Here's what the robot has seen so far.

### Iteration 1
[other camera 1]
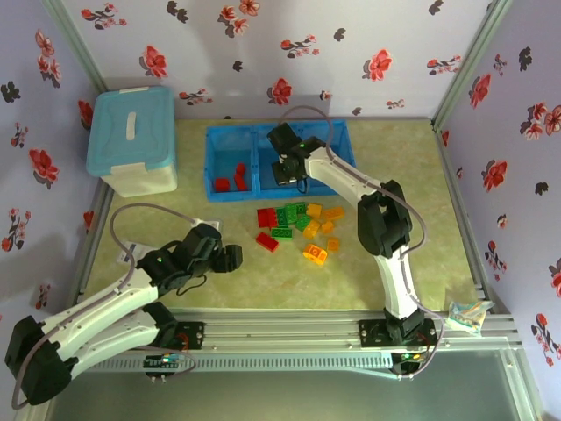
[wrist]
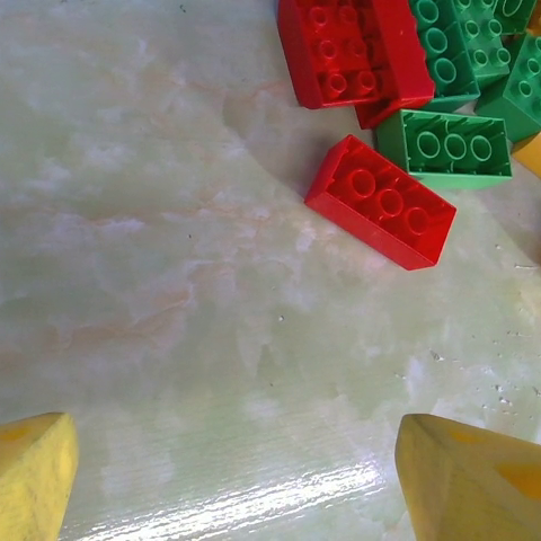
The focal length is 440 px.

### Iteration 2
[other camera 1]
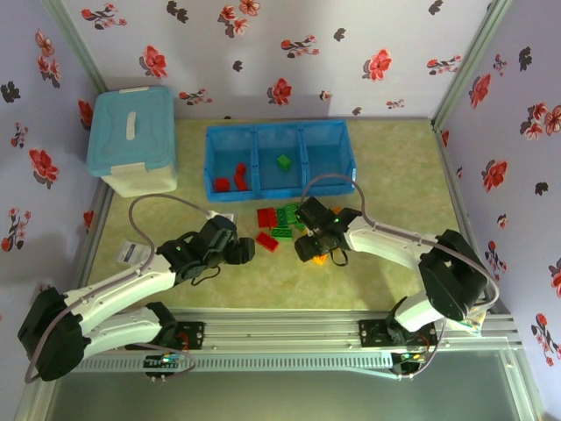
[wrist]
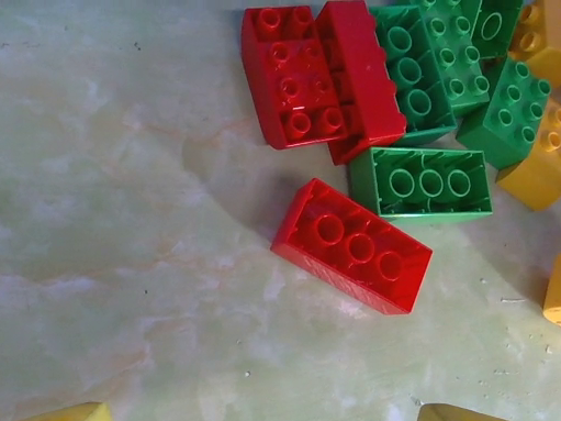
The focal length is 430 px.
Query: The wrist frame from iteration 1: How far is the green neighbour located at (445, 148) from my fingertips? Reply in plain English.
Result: The green neighbour located at (445, 148) is located 7.0 in from the end effector's fingertips.
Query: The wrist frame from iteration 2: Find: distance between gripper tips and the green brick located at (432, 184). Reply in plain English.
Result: The distance from the fingertips to the green brick located at (432, 184) is 5.9 in.
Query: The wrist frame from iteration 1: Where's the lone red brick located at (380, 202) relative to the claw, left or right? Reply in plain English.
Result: Horizontally, the lone red brick located at (380, 202) is offset from the gripper to the right.
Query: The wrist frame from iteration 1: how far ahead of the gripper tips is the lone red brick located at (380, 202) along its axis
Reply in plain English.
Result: Moving straight along its axis, the tool tip reaches the level of the lone red brick located at (380, 202) after 4.9 in.
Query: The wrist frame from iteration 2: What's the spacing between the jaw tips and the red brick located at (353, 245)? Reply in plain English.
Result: The distance from the fingertips to the red brick located at (353, 245) is 4.2 in.
